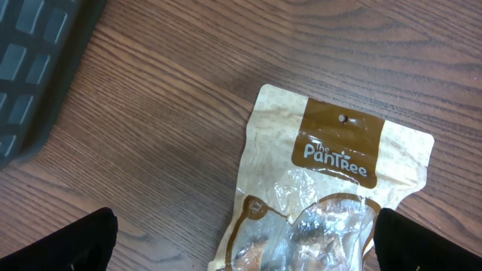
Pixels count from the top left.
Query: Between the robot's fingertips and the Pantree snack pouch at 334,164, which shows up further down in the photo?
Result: The robot's fingertips.
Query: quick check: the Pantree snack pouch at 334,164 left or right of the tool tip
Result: Right.
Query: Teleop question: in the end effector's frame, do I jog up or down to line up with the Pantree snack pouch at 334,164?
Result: Down.
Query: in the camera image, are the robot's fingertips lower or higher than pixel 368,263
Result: Higher.
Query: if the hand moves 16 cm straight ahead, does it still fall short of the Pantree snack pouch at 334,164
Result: No.
